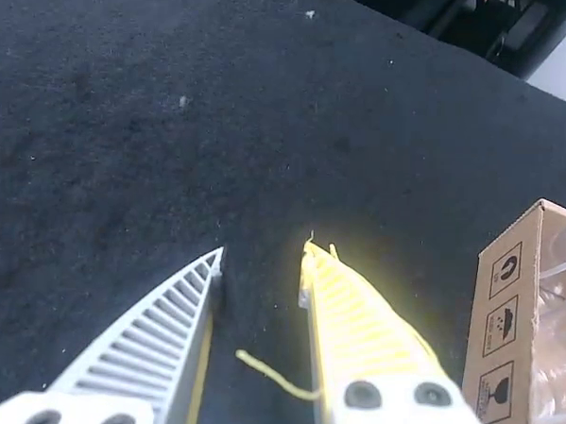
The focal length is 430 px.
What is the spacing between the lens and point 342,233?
0.235 meters

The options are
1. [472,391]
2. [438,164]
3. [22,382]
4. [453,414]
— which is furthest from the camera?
[438,164]

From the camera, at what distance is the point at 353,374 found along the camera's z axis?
0.085m

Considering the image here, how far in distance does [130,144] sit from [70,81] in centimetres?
6.0

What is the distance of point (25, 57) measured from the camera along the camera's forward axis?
0.256 metres

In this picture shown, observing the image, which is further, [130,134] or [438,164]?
[438,164]

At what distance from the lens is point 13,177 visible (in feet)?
0.679

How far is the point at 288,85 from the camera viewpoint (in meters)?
0.299

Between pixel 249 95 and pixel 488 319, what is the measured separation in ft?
0.625

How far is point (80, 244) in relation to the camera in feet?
0.641

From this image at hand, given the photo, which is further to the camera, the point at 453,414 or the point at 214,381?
the point at 214,381

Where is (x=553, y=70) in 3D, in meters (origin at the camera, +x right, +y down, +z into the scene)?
(0.820, -0.430, 1.305)

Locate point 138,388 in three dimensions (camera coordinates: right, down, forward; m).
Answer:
(-0.027, 0.033, 0.081)

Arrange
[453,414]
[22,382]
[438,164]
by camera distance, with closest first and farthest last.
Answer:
[453,414] → [22,382] → [438,164]

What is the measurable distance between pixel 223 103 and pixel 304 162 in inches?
2.60

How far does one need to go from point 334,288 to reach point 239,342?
88mm

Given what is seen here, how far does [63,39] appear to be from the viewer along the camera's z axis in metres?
0.273

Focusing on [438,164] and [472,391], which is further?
[438,164]

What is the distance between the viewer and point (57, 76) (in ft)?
0.827

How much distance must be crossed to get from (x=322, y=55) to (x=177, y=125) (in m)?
0.141

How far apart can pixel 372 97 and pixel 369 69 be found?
0.117ft

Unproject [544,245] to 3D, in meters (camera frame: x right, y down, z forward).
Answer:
(0.121, 0.016, 0.202)

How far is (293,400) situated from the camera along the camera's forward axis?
0.585 feet
